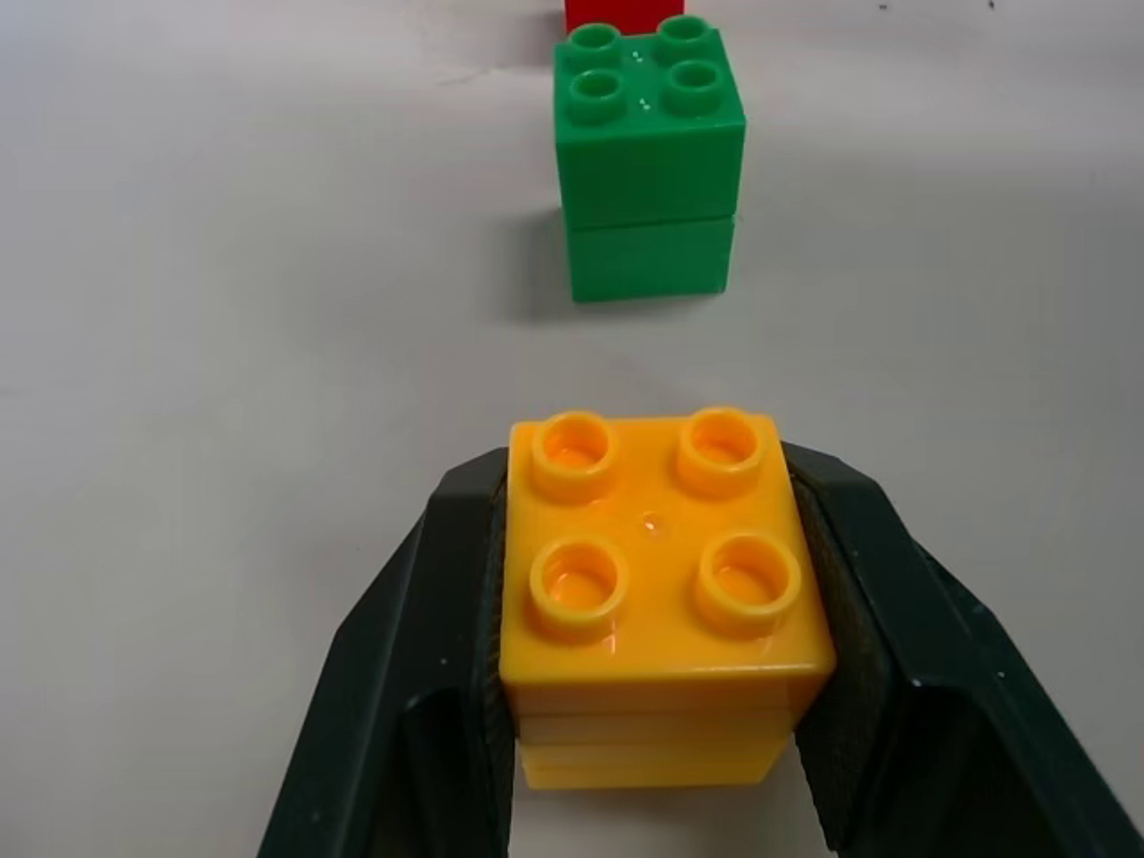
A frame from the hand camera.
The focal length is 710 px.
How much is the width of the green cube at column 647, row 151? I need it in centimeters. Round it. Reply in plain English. 3cm, roughly.
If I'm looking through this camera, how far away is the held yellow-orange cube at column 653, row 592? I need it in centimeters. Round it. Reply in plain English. Looks like 7cm.
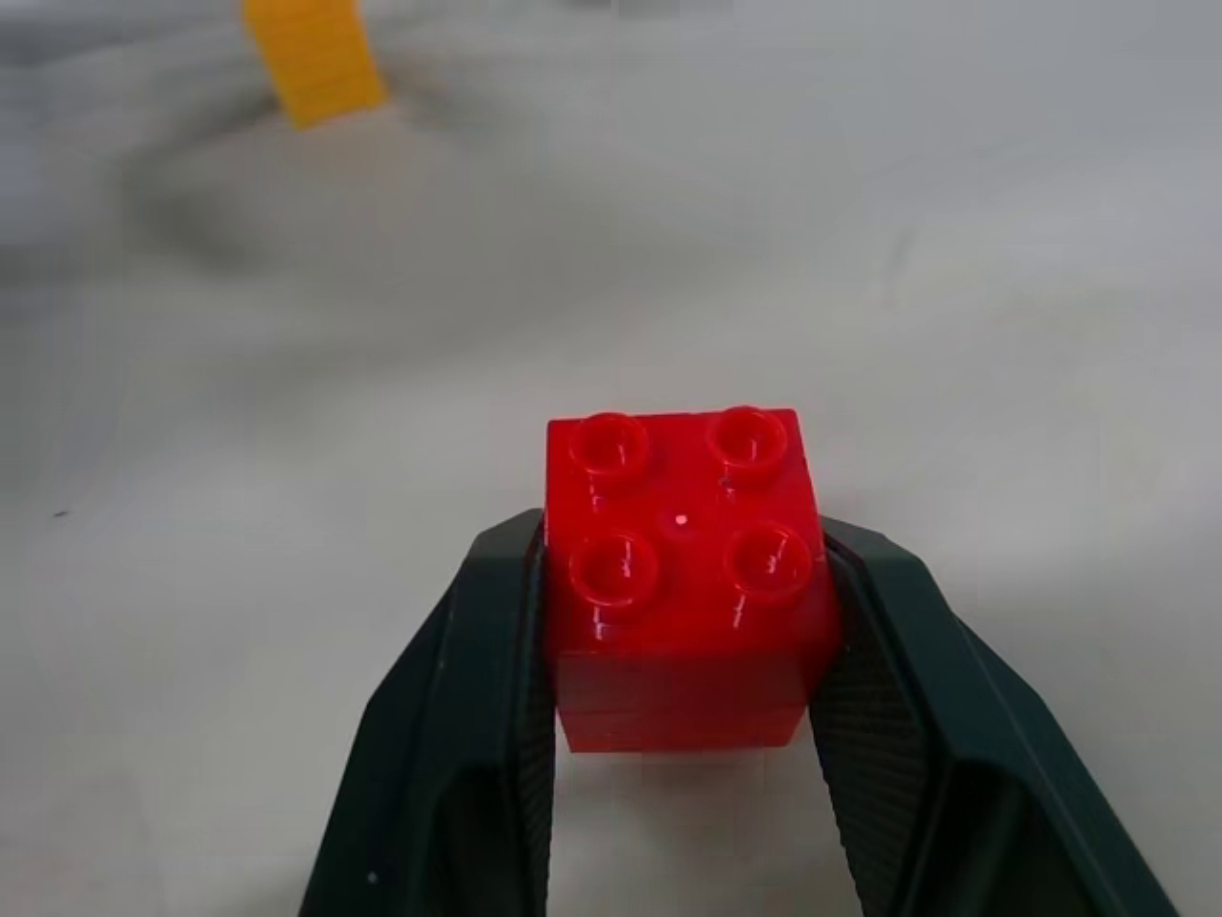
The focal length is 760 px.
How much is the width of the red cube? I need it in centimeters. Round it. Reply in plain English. 3cm, roughly.
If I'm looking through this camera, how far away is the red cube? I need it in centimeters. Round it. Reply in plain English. Looks like 8cm.
